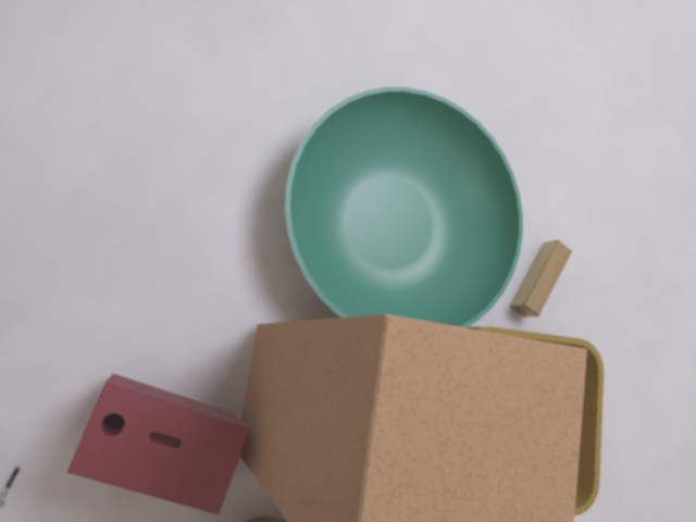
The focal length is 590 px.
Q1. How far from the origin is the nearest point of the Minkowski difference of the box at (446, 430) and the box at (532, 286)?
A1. 11 cm

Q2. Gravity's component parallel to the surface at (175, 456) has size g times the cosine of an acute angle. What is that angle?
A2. 90 deg

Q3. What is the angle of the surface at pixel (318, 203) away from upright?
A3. 60 deg

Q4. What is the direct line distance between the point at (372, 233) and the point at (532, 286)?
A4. 12 cm

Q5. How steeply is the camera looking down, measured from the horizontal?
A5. 70 deg

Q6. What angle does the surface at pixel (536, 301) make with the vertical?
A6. 90 deg

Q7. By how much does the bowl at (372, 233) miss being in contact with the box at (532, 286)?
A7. 3 cm

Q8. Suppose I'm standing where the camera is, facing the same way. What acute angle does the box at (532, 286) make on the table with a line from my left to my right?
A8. 57 deg

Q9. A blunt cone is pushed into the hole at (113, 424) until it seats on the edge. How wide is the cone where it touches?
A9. 1 cm

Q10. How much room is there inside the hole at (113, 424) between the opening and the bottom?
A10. 2 cm

